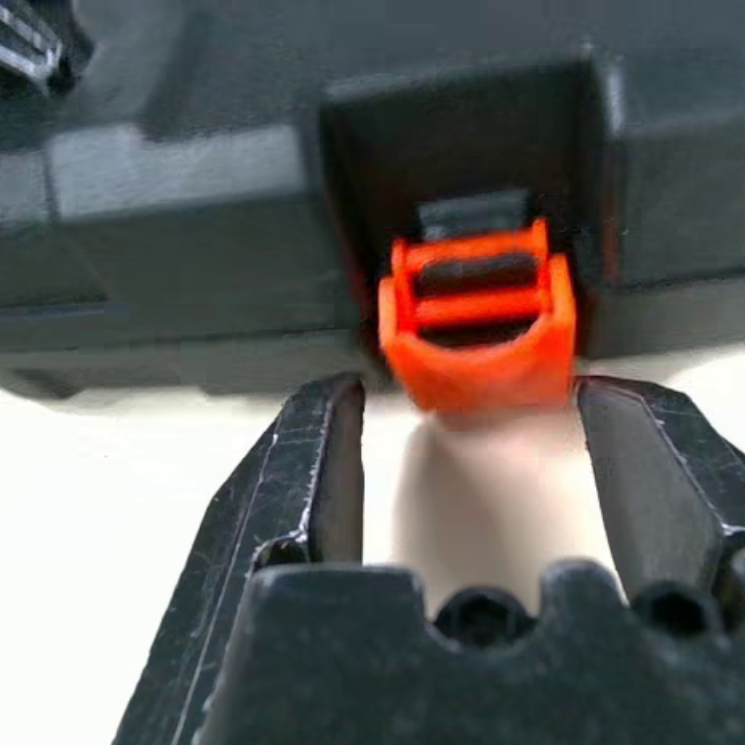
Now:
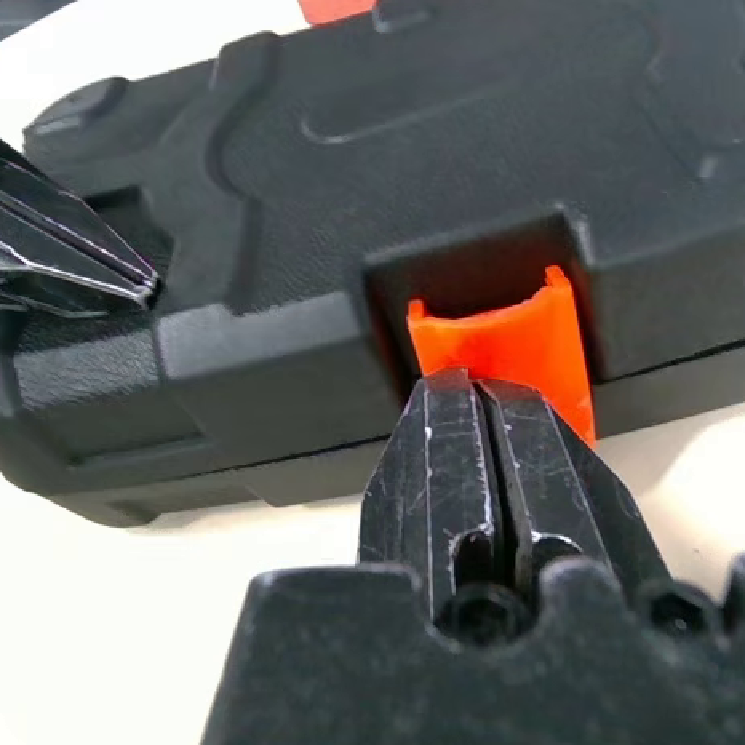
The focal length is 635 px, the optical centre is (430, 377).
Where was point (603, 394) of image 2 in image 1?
[603, 306]
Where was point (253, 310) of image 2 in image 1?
[173, 136]
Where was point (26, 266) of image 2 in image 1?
out of view
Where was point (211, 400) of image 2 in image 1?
[117, 252]
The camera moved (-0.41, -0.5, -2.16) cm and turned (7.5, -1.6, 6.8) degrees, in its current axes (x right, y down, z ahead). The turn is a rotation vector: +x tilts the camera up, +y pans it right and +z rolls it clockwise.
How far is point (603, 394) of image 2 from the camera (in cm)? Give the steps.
In image 1: (603, 306)
Lens distortion: small
Corrected for the turn = (603, 306) rotated by (-7.5, 1.6, -6.8) degrees = (616, 368)
Parallax in y = 368 - 394 = -26 px
Pixels from centre = 368 - 377 = -9 px
Depth = (focal length * move down - pixels from centre * move ahead) / parallax = (635 * (-0.5) - (-9) * (-2.16)) / (-26) = (-317.5 - 19.44) / (-26) = -336.94 / (-26) = 13.0 cm
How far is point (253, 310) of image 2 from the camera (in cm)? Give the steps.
In image 1: (173, 136)
Lens distortion: small
Corrected for the turn = (173, 136) rotated by (-7.5, 1.6, -6.8) degrees = (182, 258)
Parallax in x = 182 - 253 = -71 px
Pixels from centre = 182 - 430 = -248 px
Depth = (focal length * move right - pixels from centre * move ahead) / parallax = (635 * (-0.41) - (-248) * (-2.16)) / (-71) = (-260.35 - 535.68) / (-71) = -796.03 / (-71) = 11.2 cm
